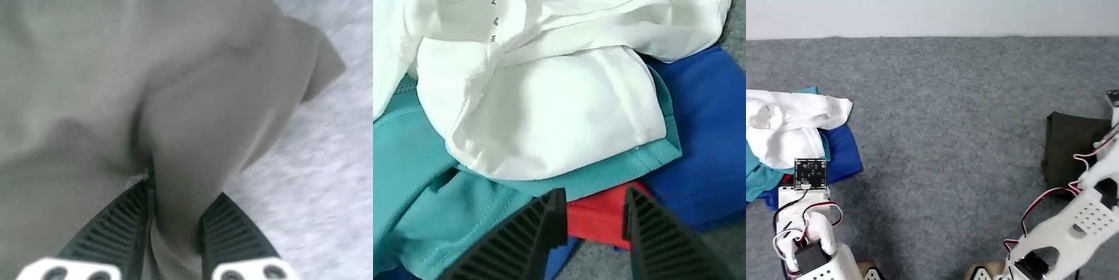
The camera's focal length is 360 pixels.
**Question:** How far is pixel (473, 162) from the teal shirt at pixel (393, 183)? Give it in cm. Number only.
**Answer:** 4.6

**Question:** Compute the depth of the white shirt at pixel (555, 87) in camera coordinates. Give it in cm. Number only.
**Answer:** 19.1

**Question:** Estimate how far from the lens pixel (473, 162) is. Give it in cm. Number only.
**Answer:** 16.7

**Question:** Please tell me the depth of the red shirt at pixel (595, 220) as seen from the camera. Give it in cm. Number only.
**Answer:** 19.4

**Question:** Length of the straight line joining the red shirt at pixel (595, 220) and the white shirt at pixel (555, 87)? Give it in cm. Number only.
**Answer:** 7.4

